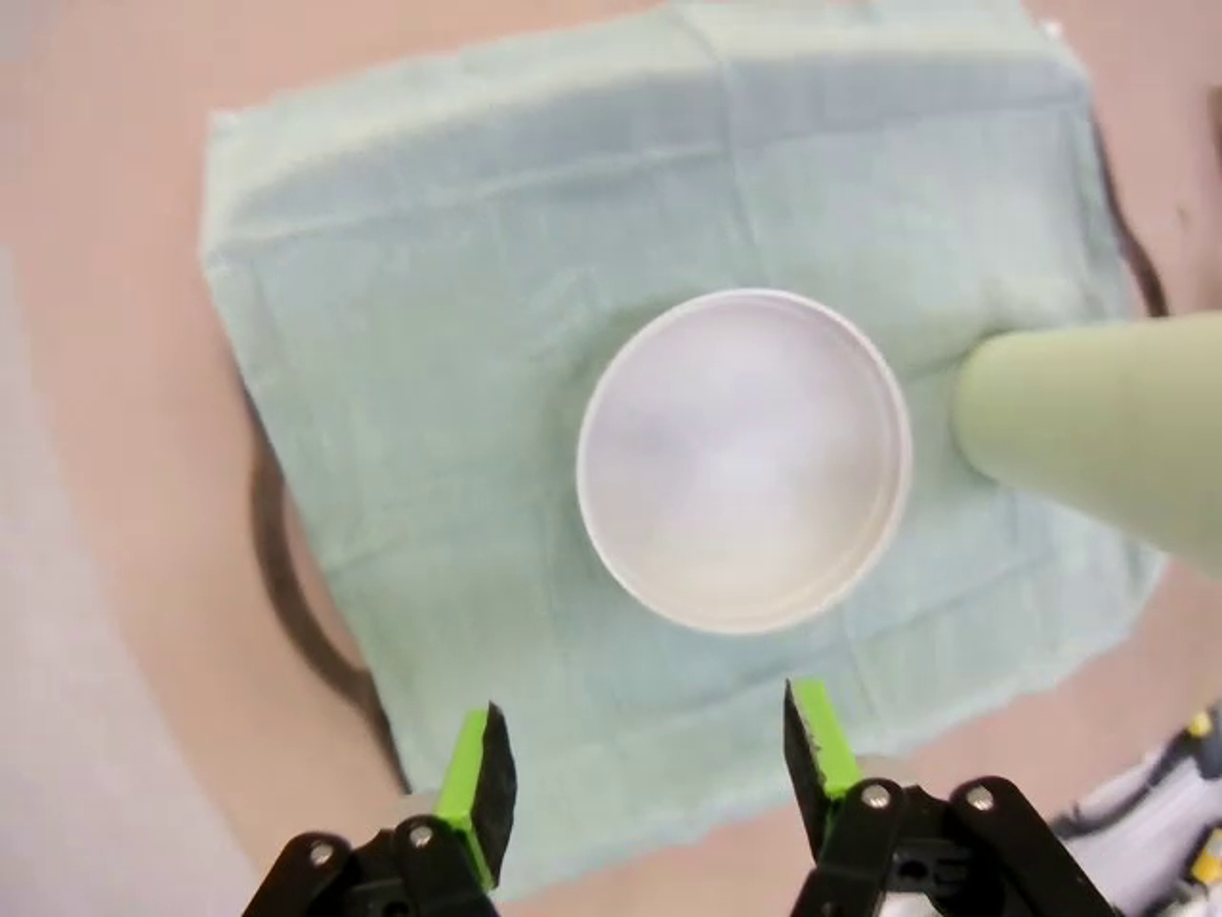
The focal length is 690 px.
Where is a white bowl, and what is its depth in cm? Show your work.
Location: (741, 459)
Opposite edges: (743, 289), (743, 633)
Apparent size = 633 - 289 = 344 px
Physical size ≈ 12.9 cm
Distance from the camera = focal length * physical size / apparent size = 690 * 12.9 / 344 = 25.9 cm
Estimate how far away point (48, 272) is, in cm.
20.2
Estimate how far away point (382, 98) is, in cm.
21.7
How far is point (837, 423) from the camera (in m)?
0.261
